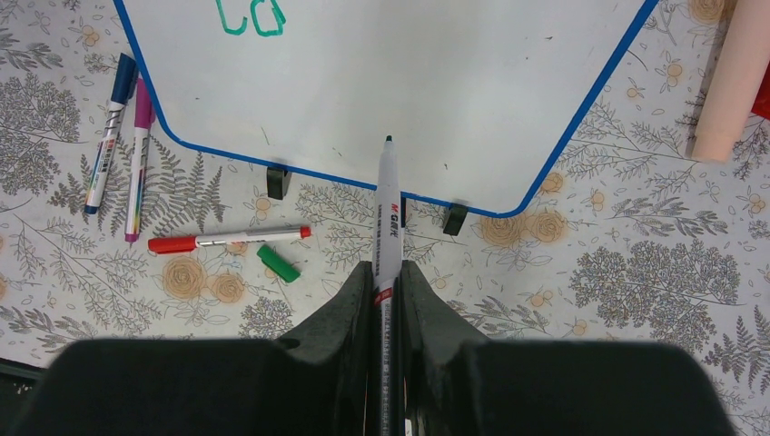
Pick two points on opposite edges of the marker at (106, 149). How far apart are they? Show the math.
Physical size ≈ 13.9 cm
Endpoints: (91, 213), (130, 57)
Apparent size = √((130 − 91)² + (213 − 57)²) = 161 px
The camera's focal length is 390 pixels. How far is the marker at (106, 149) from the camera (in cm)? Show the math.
Depth = focal length × physical size ÷ apparent size = 390 × 13.9 ÷ 161 = 33.7 cm
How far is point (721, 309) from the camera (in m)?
0.356
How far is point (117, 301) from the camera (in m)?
0.353
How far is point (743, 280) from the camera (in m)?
0.355
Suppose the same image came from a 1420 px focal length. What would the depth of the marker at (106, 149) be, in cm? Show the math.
Depth = focal length × physical size ÷ apparent size = 1420 × 13.9 ÷ 161 = 122.6 cm
